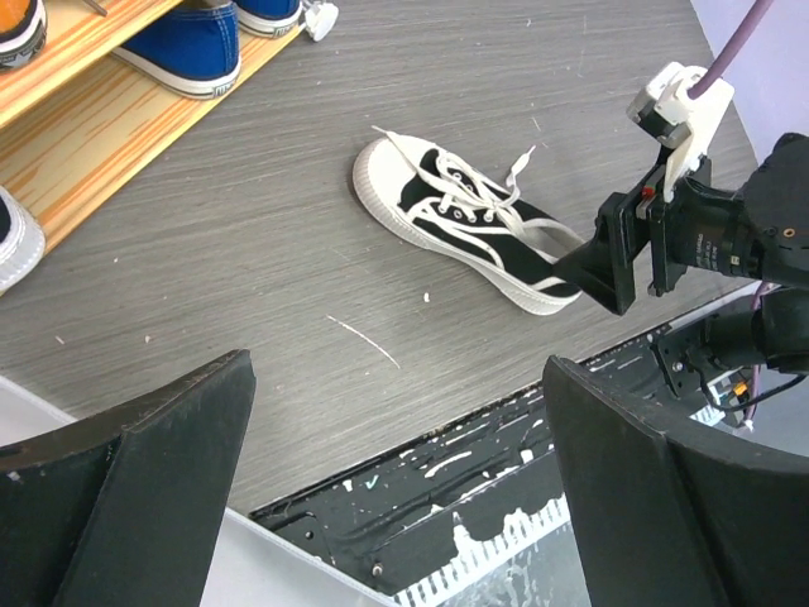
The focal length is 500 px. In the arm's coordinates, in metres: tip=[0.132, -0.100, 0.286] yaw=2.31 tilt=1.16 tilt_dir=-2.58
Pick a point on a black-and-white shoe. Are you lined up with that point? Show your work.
Black-and-white shoe: at (20, 233)
Going straight down, the gripper lands at: (272, 401)
Error right in the image ≈ -0.173 m
Error up in the image ≈ 0.100 m
Image right, in the arm's axes = (cos(yaw), sin(yaw)) = (cos(2.31), sin(2.31)) = (-0.674, 0.739)
Image up, in the arm's axes = (-sin(yaw), cos(yaw)) = (-0.739, -0.674)
Move = error right * image right + error up * image up = -0.173 * (-0.674, 0.739) + 0.100 * (-0.739, -0.674) = (0.043, -0.195) m
Target = tip + move = (0.132, -0.100) + (0.043, -0.195) = (0.175, -0.295) m
Distance to move = sqrt(0.043^2 + (-0.195)^2) = 0.200 m
Lined up (within 0.02 m)? 0.200 >= 0.02, so no
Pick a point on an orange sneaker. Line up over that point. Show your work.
Orange sneaker: at (23, 19)
Going straight down, the gripper lands at: (272, 401)
Error right in the image ≈ -0.148 m
Error up in the image ≈ 0.162 m
Image right, in the arm's axes = (cos(yaw), sin(yaw)) = (cos(2.31), sin(2.31)) = (-0.674, 0.739)
Image up, in the arm's axes = (-sin(yaw), cos(yaw)) = (-0.739, -0.674)
Move = error right * image right + error up * image up = -0.148 * (-0.674, 0.739) + 0.162 * (-0.739, -0.674) = (-0.020, -0.219) m
Target = tip + move = (0.132, -0.100) + (-0.020, -0.219) = (0.112, -0.319) m
Distance to move = sqrt((-0.020)^2 + (-0.219)^2) = 0.220 m
Already lined up (within 0.02 m)? 0.220 >= 0.02, so no
